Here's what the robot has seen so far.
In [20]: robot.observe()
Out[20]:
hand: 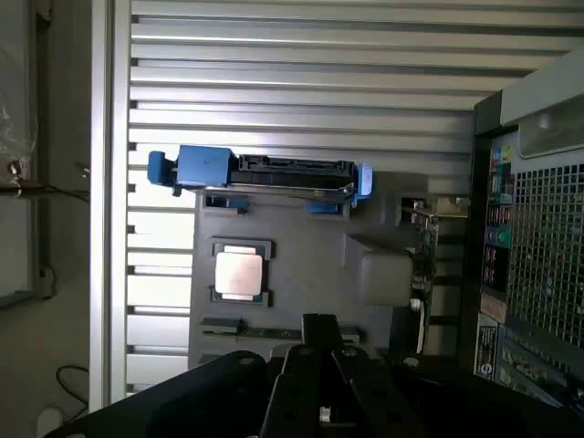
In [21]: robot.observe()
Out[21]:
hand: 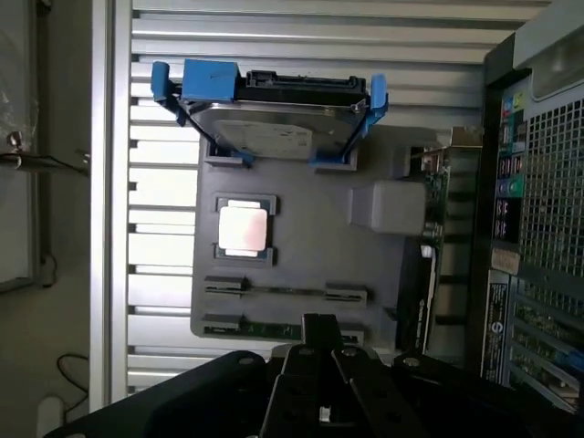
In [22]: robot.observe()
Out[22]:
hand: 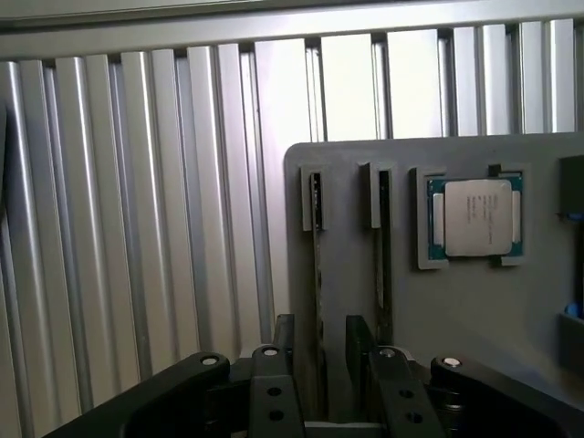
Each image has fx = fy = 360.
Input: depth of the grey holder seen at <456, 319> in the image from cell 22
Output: 21.5 cm.
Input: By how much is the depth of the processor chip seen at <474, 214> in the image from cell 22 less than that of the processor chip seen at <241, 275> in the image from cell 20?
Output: 12.9 cm.
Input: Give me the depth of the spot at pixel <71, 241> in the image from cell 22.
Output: 22.5 cm.
